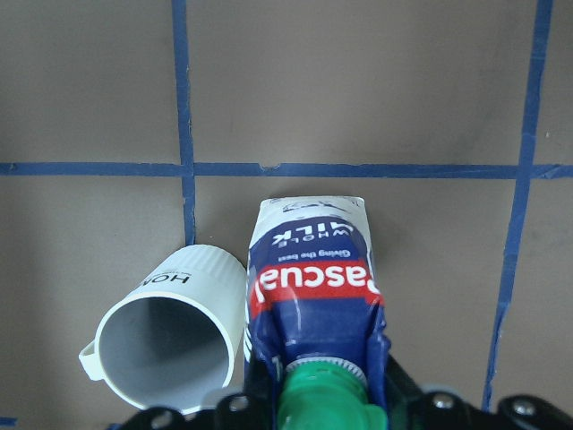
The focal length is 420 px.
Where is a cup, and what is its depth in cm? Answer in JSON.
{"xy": [164, 348], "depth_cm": 30.1}
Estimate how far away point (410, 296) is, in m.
0.33
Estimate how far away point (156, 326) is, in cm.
31.1
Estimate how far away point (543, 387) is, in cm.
33.7
